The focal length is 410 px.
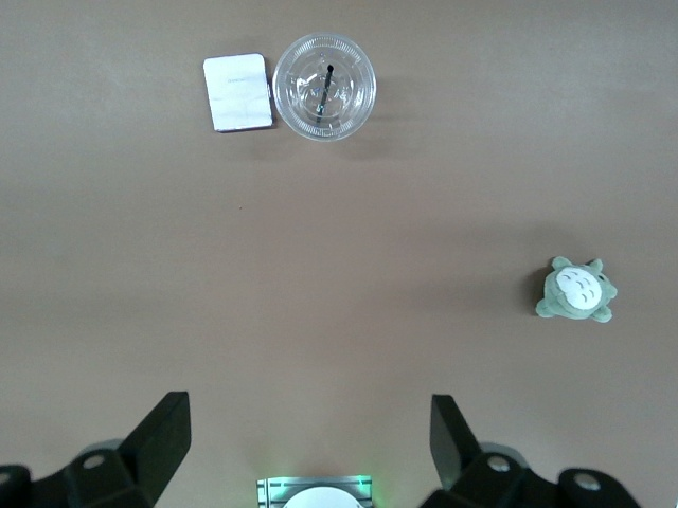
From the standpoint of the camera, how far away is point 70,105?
1.691ft

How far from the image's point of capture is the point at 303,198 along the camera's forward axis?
1.843 ft

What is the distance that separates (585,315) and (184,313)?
56.7 centimetres

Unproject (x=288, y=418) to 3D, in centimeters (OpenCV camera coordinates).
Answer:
(-8.5, 26.3, 65.9)

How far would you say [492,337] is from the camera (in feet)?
2.08

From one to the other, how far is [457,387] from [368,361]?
154mm

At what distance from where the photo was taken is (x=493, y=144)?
0.55 metres

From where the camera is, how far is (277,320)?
0.61 metres

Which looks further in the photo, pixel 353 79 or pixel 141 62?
pixel 141 62

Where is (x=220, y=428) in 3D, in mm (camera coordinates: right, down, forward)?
(-195, 279, 659)

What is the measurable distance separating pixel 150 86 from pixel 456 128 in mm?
397

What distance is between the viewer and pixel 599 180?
57.3 cm

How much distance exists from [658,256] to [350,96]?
0.54 metres

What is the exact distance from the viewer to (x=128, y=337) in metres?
0.61

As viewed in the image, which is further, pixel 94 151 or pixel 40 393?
pixel 40 393

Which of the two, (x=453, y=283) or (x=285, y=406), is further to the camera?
(x=285, y=406)

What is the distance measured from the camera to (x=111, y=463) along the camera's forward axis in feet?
0.35

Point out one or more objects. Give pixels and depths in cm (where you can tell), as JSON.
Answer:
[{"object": "clear cup", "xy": [325, 87]}, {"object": "phone", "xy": [238, 93], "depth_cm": 50.8}]
